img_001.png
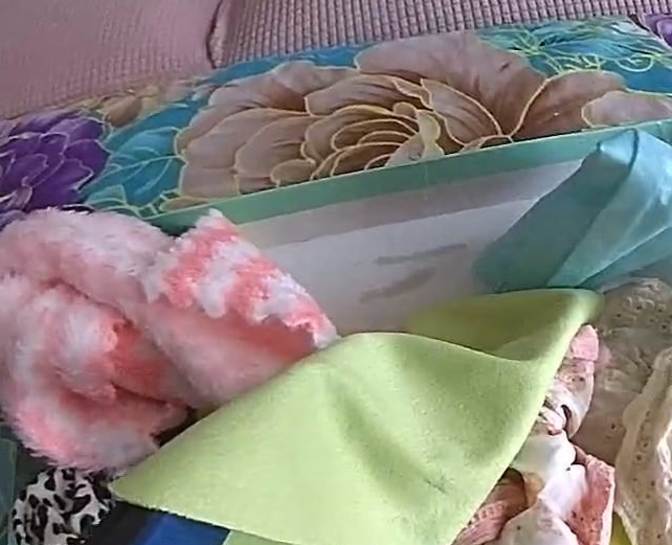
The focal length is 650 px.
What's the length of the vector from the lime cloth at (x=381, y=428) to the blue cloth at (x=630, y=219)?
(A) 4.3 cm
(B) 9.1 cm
B
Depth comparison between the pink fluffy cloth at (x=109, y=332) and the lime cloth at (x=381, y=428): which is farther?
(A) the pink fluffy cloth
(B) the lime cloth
A
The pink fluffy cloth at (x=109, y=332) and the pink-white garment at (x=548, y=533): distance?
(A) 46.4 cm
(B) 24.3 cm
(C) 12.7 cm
C
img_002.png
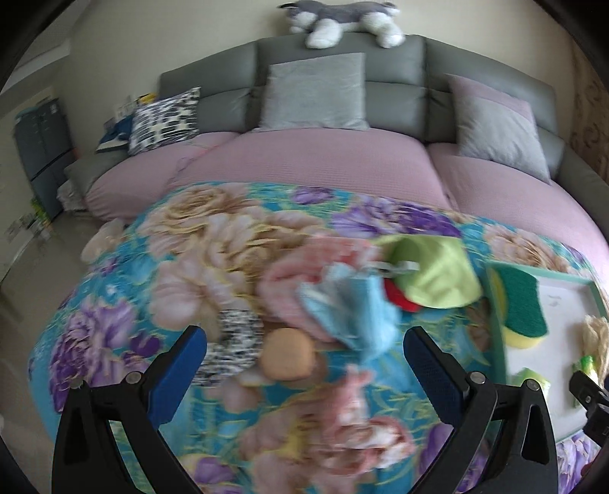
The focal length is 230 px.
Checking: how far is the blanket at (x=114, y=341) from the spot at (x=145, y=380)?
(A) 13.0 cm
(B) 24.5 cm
B
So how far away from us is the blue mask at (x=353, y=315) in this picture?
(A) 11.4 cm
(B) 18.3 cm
B
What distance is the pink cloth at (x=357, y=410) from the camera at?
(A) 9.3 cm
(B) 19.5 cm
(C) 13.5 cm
C
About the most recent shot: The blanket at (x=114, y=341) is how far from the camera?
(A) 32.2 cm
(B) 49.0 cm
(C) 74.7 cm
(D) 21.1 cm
D
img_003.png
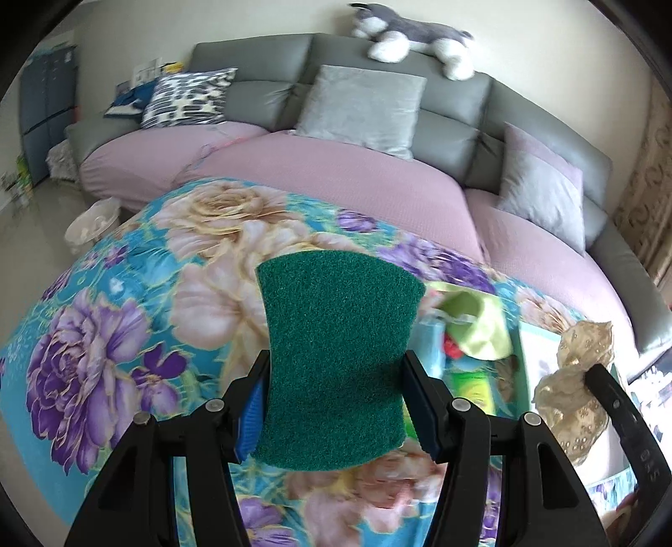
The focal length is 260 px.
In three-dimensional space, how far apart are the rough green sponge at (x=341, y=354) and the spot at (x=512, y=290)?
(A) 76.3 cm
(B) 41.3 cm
B
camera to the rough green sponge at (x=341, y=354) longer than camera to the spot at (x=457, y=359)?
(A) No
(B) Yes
A
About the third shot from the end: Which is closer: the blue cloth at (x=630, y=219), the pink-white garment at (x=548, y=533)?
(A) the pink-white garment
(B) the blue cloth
A
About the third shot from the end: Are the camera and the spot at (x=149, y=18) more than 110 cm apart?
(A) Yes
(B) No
B
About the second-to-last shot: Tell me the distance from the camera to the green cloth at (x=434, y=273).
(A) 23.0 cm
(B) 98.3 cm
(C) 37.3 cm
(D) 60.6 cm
A
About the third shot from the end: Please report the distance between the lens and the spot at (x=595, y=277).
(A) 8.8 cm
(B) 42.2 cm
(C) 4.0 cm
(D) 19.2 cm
D
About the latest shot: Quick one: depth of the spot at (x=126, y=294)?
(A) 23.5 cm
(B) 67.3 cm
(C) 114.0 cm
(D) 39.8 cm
A
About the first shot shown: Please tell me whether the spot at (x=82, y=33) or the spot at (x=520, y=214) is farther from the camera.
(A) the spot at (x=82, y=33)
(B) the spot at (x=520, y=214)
A
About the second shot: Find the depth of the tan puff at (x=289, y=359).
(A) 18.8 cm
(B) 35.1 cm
A
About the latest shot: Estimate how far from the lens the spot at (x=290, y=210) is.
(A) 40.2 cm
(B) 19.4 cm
A
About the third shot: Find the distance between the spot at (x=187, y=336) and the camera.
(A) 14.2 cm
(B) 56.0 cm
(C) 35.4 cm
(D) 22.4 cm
D
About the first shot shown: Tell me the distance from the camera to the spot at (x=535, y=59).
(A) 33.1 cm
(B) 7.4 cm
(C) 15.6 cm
A
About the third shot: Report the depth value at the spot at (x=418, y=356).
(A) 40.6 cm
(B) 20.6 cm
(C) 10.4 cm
B
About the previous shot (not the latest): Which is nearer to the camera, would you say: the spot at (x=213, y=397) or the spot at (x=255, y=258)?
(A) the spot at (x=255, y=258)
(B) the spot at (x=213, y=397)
B
